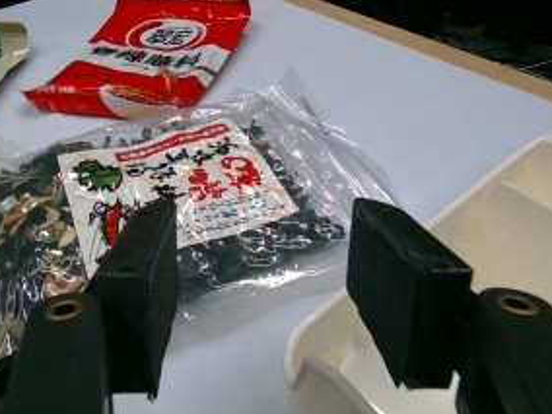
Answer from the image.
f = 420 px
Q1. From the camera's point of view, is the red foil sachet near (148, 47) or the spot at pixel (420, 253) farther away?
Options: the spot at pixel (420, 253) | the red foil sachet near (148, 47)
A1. the red foil sachet near (148, 47)

